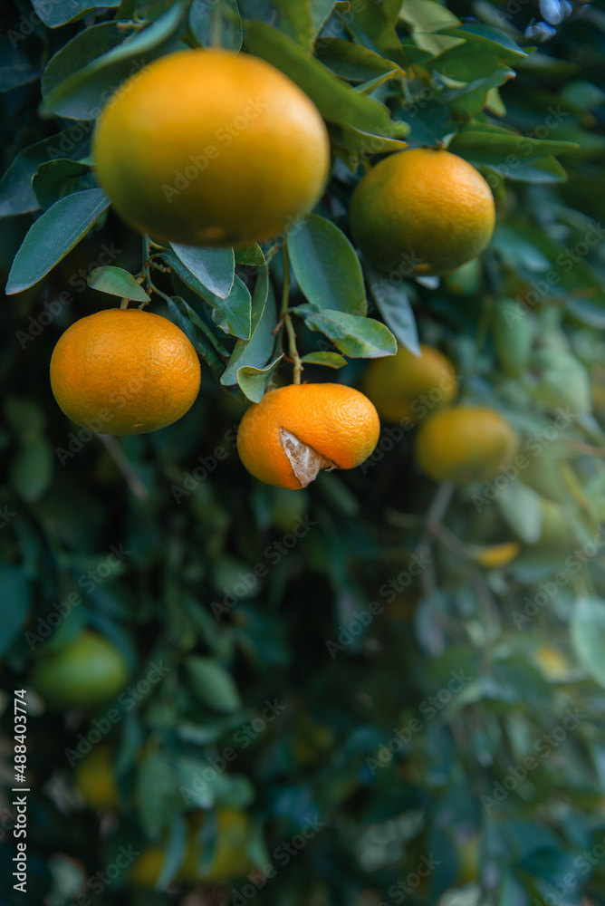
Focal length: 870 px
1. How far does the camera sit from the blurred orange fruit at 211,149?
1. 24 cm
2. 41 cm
1
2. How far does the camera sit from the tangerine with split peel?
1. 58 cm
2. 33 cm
2
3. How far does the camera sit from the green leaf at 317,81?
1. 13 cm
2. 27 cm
2
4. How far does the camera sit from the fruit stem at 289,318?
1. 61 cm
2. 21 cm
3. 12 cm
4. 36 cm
4
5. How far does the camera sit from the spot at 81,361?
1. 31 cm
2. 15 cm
1
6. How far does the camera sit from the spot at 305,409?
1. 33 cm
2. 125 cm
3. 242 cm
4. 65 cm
1
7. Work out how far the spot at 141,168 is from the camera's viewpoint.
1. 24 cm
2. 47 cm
1
